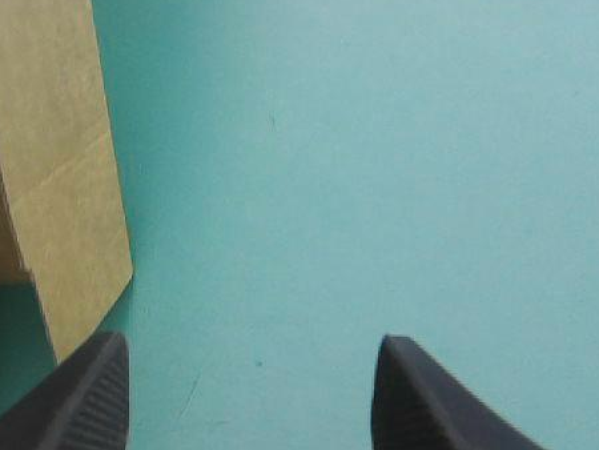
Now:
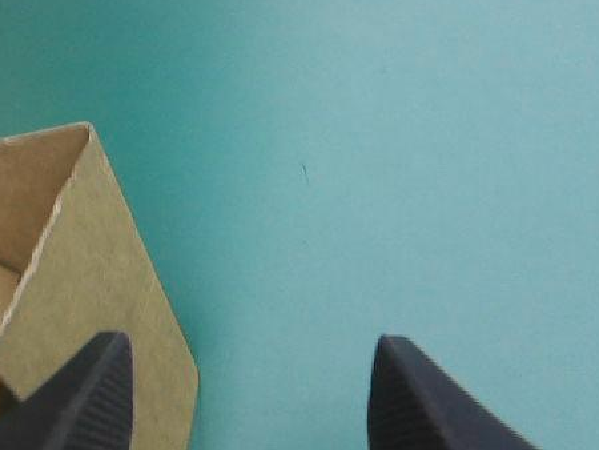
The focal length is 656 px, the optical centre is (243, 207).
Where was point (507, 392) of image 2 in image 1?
[450, 309]
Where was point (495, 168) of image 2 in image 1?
[439, 128]
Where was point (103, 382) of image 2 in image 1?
on the gripper
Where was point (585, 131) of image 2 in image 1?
[514, 103]
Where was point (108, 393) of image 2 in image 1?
on the gripper
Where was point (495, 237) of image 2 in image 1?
[439, 183]
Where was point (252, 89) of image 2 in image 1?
[224, 55]
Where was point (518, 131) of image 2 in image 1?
[458, 100]
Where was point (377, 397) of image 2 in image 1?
on the gripper
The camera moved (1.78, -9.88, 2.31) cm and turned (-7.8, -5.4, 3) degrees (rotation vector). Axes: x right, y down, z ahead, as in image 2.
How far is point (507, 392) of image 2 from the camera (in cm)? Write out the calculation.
Same point in image 1: (450, 309)
Lens distortion: small
Without the rotation = (450, 309) rotated by (7.8, 5.4, -3) degrees = (521, 208)
Disparity in y = 208 - 392 = -184 px
Pixels from centre = 208 - 207 = 1 px
Depth = (focal length * move down - pixels from centre * move ahead) / disparity = (656 * (-9.88) - 1 * 2.31) / (-184) = (-6481.28 - 2.31) / (-184) = -6483.59 / (-184) = 35.2 cm
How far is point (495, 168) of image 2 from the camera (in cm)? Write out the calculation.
Same point in image 1: (439, 128)
Lens distortion: small
Without the rotation = (439, 128) rotated by (7.8, 5.4, -3) degrees = (508, 18)
Disparity in y = 18 - 168 = -150 px
Pixels from centre = 18 - 207 = -189 px
Depth = (focal length * move down - pixels from centre * move ahead) / disparity = (656 * (-9.88) - (-189) * 2.31) / (-150) = (-6481.28 - (-436.59)) / (-150) = -6044.69 / (-150) = 40.3 cm
